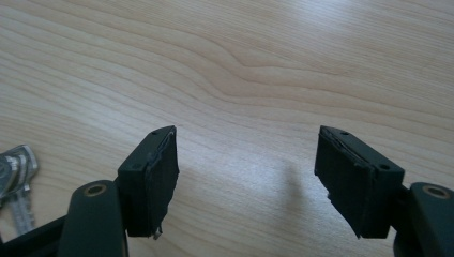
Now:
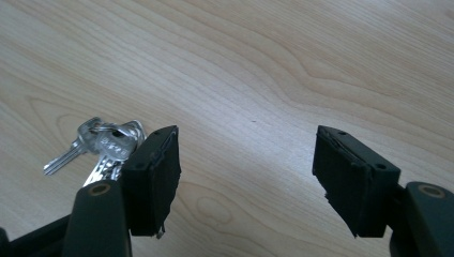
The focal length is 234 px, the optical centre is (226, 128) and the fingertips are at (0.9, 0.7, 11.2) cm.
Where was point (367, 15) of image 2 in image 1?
[297, 1]
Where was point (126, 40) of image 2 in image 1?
[24, 56]
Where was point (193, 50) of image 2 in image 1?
[105, 57]
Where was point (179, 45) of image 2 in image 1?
[88, 54]
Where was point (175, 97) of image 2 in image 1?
[80, 111]
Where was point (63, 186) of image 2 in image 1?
out of view
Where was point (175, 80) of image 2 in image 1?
[81, 92]
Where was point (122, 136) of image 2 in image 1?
out of view
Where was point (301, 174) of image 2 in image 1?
[247, 181]
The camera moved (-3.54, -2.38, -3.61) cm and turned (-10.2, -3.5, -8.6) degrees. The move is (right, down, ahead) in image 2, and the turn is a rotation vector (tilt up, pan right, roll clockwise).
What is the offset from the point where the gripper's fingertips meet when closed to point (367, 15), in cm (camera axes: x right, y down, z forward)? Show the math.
Match in image 1: (297, 1)
Lens distortion: small
With the camera's turn undone = (297, 1) rotated by (10.2, 3.5, 8.6) degrees = (347, -48)
Disparity in y = -48 - 15 = -63 px
Pixels from centre = -48 - 128 = -176 px
Depth = (focal length × move down - pixels from centre × move ahead) / disparity = (234 × (-2.38) - (-176) × (-3.61)) / (-63) = (-556.92 - 635.36) / (-63) = -1192.28 / (-63) = 18.9 cm
Right of the camera ≈ 11.6 cm
Down from the camera ≈ -9.2 cm
Offset = (right, down, depth) - fingertips = (11.6, -9.2, 18.9) - (0.9, 0.7, 11.2) = (10.7, -9.9, 7.7) cm
Would closing now pinch that exact spot? no
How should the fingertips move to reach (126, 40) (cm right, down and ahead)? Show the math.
Match in image 1: (24, 56)
Lens distortion: small
With the camera's turn undone = (24, 56) rotated by (10.2, 3.5, 8.6) degrees = (48, -18)
Disparity in x = 48 - 126 = -78 px
Pixels from centre = 48 - 226 = -178 px
Depth = (focal length × move right - pixels from centre × move ahead) / disparity = (234 × (-3.54) - (-178) × (-3.61)) / (-78) = (-828.36 - 642.58) / (-78) = -1470.94 / (-78) = 18.9 cm
Right of the camera = (x - centre x) × depth / focal length = (126 - 226) × 18.9 / 234 = -8.1 cm
Down from the camera = (y - centre y) × depth / focal length = (40 - 128) × 18.9 / 234 = -7.1 cm
Offset = (right, down, depth) - fingertips = (-8.1, -7.1, 18.9) - (0.9, 0.7, 11.2) = (-9.0, -7.8, 7.7) cm
Would closing now pinch that exact spot? no
